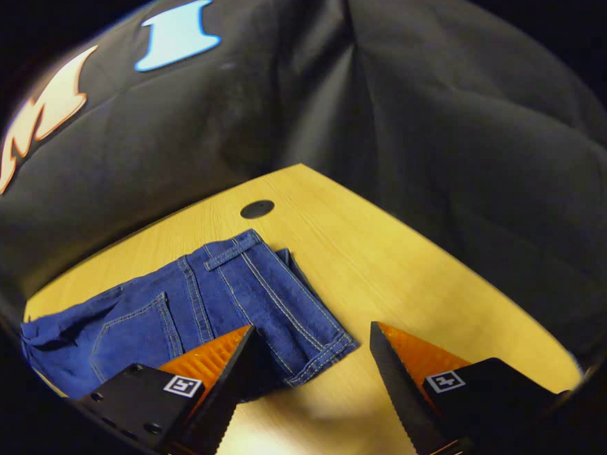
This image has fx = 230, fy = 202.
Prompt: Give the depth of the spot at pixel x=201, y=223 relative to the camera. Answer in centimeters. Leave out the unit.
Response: 34.2

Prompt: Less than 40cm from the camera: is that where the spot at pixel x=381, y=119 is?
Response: No

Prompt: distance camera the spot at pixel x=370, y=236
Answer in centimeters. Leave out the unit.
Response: 24.9

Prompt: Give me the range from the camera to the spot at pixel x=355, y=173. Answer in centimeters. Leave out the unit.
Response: 63.9

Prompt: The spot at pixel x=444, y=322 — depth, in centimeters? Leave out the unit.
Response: 13.8

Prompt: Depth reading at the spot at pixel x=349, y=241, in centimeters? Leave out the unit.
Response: 24.6

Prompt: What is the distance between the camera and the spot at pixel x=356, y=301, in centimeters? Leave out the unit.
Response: 17.5

